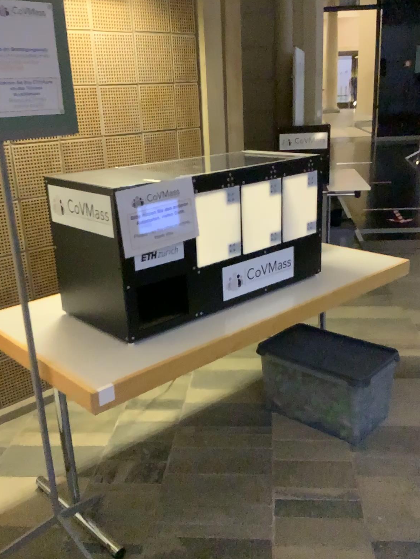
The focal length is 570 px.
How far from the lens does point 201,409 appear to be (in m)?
2.88

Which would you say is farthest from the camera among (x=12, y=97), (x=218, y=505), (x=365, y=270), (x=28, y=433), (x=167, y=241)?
(x=28, y=433)

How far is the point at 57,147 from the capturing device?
2.82 m

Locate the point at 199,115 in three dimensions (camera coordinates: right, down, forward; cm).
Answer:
(-6, -98, 340)

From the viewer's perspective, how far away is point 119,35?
9.53 feet

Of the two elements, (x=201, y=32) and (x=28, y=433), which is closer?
(x=28, y=433)

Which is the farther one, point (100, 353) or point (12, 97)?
point (100, 353)

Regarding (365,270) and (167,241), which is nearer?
(167,241)

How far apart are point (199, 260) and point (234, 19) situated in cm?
212

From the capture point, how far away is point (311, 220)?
238cm

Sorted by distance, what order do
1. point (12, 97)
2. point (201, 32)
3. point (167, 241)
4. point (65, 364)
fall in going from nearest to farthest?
1. point (12, 97)
2. point (65, 364)
3. point (167, 241)
4. point (201, 32)

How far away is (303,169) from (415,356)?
5.28ft

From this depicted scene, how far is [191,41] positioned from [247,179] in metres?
1.60

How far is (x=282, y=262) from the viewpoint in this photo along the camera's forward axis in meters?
2.30

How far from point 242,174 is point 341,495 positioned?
4.23 feet

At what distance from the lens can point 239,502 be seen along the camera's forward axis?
2.21 metres

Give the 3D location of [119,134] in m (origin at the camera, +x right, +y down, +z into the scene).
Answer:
(-0.48, -0.77, 3.02)

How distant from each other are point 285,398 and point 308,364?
0.29 meters

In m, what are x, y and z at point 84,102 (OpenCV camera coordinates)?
(-0.62, -0.88, 2.84)

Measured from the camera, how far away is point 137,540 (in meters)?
2.04

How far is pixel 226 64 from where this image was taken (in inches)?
136

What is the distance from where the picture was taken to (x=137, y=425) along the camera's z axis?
2746 millimetres

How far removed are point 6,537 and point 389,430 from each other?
1654 mm
